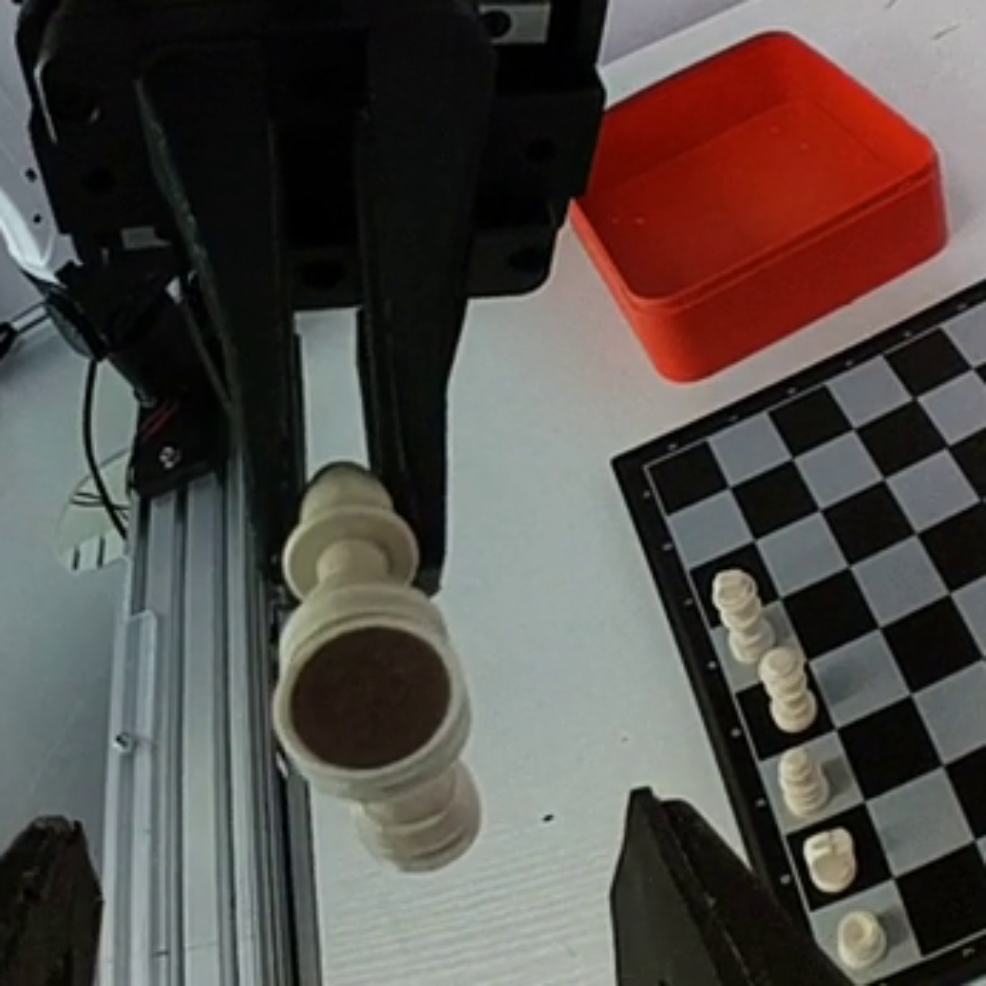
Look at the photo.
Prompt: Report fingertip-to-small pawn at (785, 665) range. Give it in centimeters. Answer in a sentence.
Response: The gap from the gripper tips to the small pawn at (785, 665) is around 26.2 cm.

